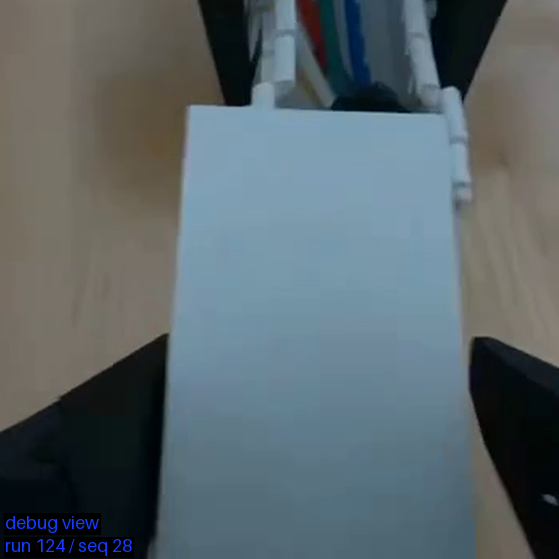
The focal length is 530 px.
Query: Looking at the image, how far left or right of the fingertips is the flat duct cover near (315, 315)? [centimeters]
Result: 0.4 cm to the left
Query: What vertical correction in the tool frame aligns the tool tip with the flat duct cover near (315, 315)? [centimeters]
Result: 2.0 cm up
